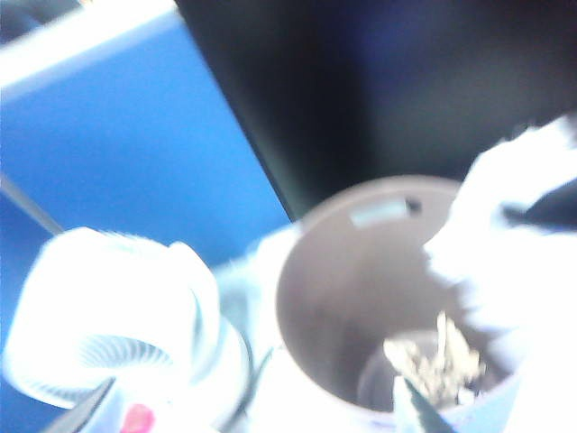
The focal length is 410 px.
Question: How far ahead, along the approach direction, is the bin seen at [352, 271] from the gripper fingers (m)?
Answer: 0.288 m.

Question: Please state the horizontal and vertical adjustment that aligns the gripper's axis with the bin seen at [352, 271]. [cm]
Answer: Right 6.6 cm, down 18.1 cm.

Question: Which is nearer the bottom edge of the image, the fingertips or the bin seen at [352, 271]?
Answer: The fingertips.

